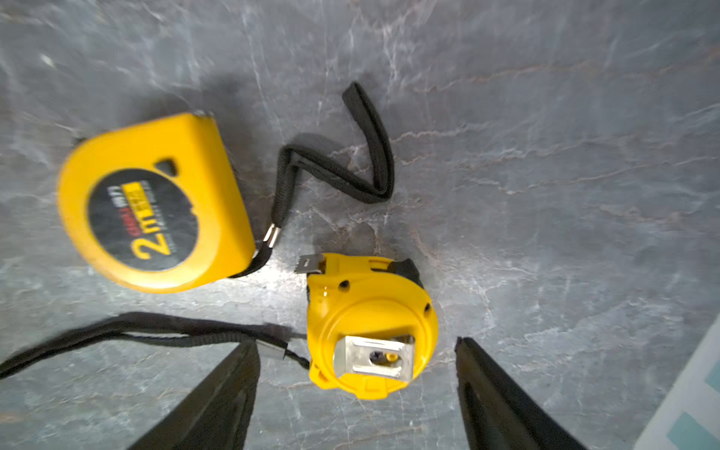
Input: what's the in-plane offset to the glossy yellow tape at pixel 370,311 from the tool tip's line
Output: right by 0.006 m; up by 0.010 m
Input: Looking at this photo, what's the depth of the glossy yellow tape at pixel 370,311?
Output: around 0.103 m
